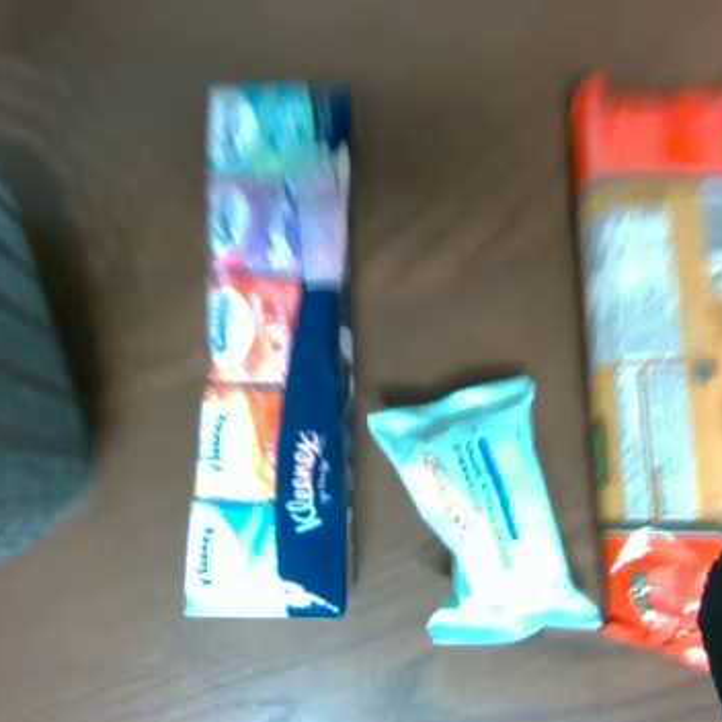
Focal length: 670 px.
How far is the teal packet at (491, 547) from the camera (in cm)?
31.8
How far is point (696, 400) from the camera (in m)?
0.325
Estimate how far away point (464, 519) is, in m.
0.310
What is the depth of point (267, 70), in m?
0.413
